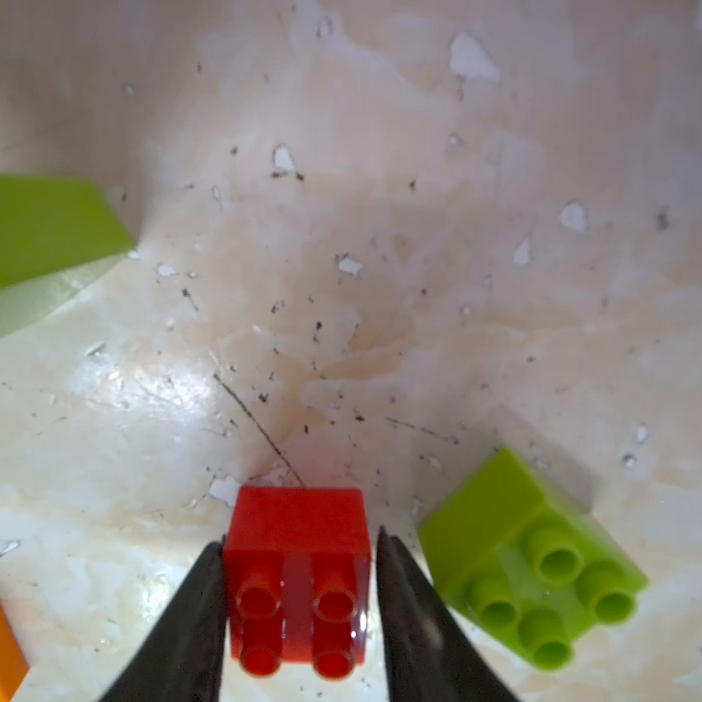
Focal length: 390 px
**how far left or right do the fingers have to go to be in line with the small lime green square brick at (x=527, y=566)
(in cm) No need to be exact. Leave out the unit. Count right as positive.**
5

